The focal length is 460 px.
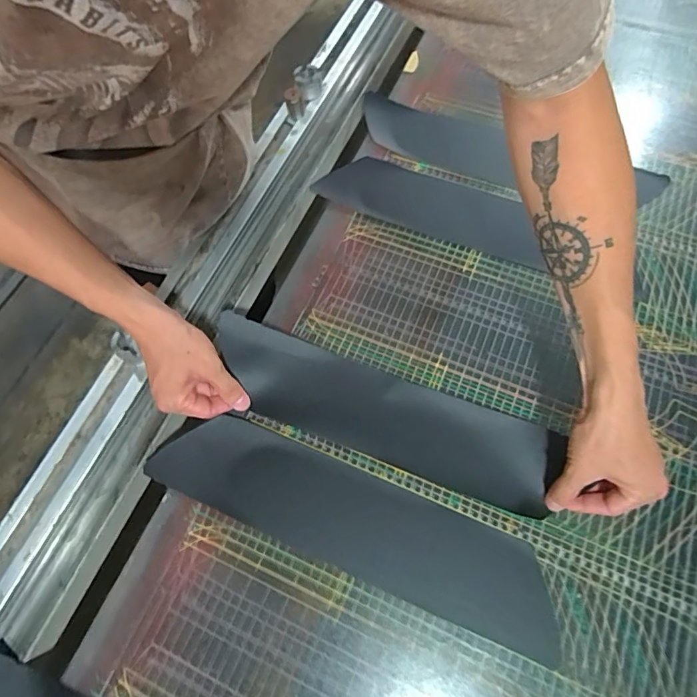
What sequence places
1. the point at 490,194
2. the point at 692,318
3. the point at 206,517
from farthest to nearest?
the point at 490,194 → the point at 692,318 → the point at 206,517

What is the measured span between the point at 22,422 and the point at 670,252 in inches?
62.39

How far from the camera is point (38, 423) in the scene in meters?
1.321

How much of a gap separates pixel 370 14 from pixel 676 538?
808 mm

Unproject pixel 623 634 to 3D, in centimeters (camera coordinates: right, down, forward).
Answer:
(24.3, 25.2, 40.2)

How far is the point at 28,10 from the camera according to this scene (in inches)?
8.11

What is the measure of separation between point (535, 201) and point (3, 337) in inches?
63.39

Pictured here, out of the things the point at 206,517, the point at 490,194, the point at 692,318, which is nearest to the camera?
the point at 206,517

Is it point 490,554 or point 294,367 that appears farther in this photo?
point 294,367

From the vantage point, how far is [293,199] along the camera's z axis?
61.6 cm

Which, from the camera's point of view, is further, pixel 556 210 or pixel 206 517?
pixel 206 517

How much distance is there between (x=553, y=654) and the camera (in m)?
0.400

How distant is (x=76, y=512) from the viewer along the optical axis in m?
0.459

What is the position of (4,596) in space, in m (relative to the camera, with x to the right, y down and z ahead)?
(-0.311, 0.224, 0.413)

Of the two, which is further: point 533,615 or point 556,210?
point 533,615

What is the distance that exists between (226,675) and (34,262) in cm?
39.4

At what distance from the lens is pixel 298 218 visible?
63.6cm

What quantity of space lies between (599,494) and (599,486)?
0.012 m

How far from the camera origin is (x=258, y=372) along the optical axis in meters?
0.497

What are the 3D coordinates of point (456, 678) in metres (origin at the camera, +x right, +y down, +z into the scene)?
(0.094, 0.289, 0.398)

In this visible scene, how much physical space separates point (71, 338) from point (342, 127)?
3.796ft

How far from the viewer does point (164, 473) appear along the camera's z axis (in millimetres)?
476

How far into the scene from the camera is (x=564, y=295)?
1.248 ft
